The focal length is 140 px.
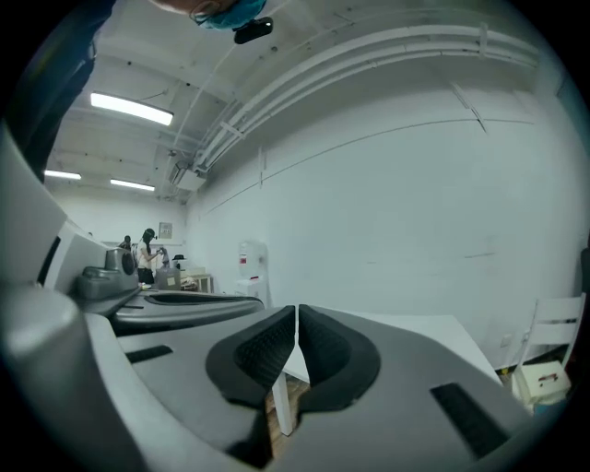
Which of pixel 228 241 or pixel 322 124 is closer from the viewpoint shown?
pixel 322 124

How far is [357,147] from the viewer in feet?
3.491

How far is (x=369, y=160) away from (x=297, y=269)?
46.90 inches

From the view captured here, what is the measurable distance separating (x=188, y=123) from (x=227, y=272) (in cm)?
287.0

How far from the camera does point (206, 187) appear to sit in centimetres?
312.7

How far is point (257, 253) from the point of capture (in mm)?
1590

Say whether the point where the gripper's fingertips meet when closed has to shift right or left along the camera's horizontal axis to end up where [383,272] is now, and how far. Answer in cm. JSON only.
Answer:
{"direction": "right", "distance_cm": 64.6}

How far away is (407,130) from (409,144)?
146 mm

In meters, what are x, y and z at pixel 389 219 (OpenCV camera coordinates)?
(0.679, -0.125, 0.916)

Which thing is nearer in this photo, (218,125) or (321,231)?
(321,231)

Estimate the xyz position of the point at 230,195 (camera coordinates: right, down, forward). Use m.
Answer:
(-1.197, -0.731, 2.300)

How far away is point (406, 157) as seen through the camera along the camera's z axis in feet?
2.734

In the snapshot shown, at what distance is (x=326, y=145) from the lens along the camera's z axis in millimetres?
1244

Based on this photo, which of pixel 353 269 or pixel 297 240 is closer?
pixel 353 269

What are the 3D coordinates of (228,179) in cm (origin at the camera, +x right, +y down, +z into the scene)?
(-131.9, -110.2, 240.5)

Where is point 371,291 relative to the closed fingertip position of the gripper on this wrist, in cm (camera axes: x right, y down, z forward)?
(57.8, 36.7, 84.8)

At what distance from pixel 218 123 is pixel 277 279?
257.6 centimetres

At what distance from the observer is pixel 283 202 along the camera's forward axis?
5.027 feet

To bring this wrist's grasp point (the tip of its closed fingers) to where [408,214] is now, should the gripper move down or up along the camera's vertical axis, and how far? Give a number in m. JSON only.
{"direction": "up", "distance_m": 0.214}

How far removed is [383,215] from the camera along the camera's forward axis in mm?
946

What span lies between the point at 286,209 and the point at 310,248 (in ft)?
1.681

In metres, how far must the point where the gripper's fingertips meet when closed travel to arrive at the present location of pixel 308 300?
1.305

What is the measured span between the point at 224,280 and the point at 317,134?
263.0 centimetres

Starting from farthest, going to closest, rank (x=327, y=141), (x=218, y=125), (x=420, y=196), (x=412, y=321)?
(x=218, y=125)
(x=327, y=141)
(x=420, y=196)
(x=412, y=321)

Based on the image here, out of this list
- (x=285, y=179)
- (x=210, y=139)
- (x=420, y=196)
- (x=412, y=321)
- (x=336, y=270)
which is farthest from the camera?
(x=210, y=139)

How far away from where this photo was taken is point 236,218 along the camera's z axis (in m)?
2.103

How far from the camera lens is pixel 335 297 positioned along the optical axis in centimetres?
112.4
